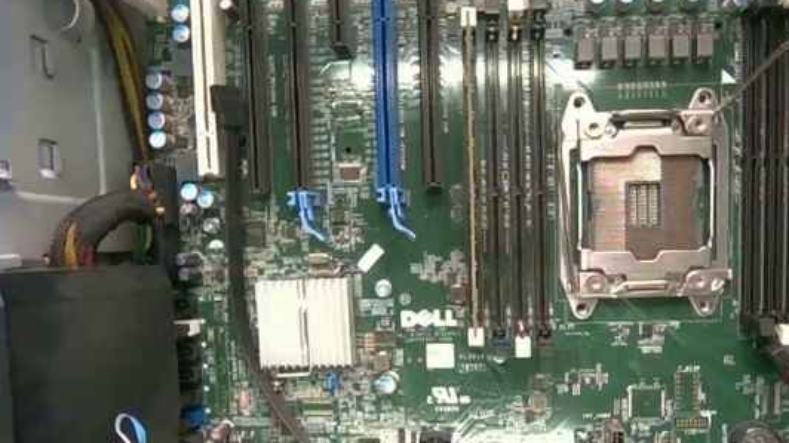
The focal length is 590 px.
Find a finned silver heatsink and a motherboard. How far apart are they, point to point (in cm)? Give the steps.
Finned silver heatsink: pixel (306, 314), depth: about 27.5 cm
Motherboard: pixel (530, 236), depth: about 27.2 cm
Offset across the image: about 11.1 cm
Depth offset = 27.5 - 27.2 = 0.3 cm
Distance = sqrt(offset across the image^2 + depth offset^2) = sqrt(11.1^2 + 0.3^2) = 11.1 cm
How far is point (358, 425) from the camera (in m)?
0.286
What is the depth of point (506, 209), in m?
0.272
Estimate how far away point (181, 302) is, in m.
0.280
